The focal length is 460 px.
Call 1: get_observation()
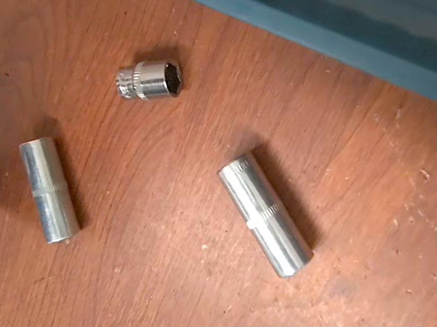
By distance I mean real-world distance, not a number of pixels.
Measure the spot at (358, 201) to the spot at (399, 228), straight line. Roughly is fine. A straight line from the spot at (358, 201) to the spot at (399, 228) would be 2 centimeters long.
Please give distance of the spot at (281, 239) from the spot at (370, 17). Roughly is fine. The distance separating the spot at (281, 239) and the spot at (370, 17) is roughly 8 centimeters.
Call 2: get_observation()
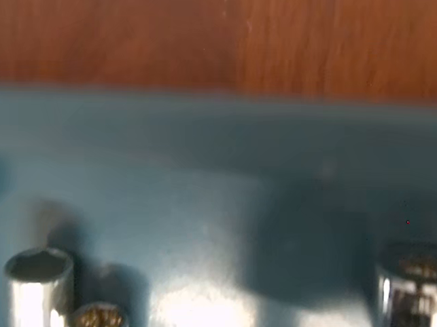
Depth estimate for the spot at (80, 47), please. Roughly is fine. The depth of the spot at (80, 47) is 11 centimeters.
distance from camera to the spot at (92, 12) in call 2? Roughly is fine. Relative to the camera, the spot at (92, 12) in call 2 sits at a depth of 11 centimeters.
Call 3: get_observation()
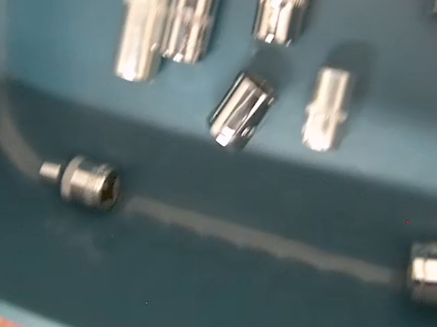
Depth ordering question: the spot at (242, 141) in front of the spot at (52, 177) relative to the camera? yes
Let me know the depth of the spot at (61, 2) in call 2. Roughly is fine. The spot at (61, 2) in call 2 sits 11 centimeters from the camera.
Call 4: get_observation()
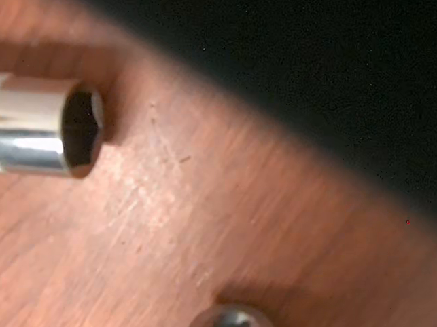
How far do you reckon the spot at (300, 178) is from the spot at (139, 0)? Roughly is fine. A string stretched from the spot at (300, 178) to the spot at (139, 0) would measure 4 centimeters.
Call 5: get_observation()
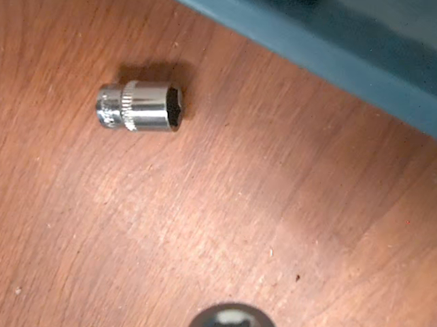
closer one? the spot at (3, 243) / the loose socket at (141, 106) In the depth comparison of the spot at (3, 243) and the loose socket at (141, 106), the closer one is the loose socket at (141, 106).
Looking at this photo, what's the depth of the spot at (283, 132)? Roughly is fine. Looking through the camera, the spot at (283, 132) is about 15 centimeters away.
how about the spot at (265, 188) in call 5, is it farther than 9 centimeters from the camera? yes
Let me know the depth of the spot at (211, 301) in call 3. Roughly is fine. Seen from the camera, the spot at (211, 301) in call 3 lies at a depth of 15 centimeters.
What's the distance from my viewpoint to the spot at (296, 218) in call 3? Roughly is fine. The camera is separated from the spot at (296, 218) in call 3 by 17 centimeters.
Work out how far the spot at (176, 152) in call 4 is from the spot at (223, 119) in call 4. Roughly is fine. A string stretched from the spot at (176, 152) in call 4 to the spot at (223, 119) in call 4 would measure 1 centimeter.
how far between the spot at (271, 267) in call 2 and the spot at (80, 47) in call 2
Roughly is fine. As the crow flies, the spot at (271, 267) in call 2 to the spot at (80, 47) in call 2 is 7 centimeters.
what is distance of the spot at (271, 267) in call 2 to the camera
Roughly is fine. Judging by eye, the spot at (271, 267) in call 2 is 11 centimeters from the camera.
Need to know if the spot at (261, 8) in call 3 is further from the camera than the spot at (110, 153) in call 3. no
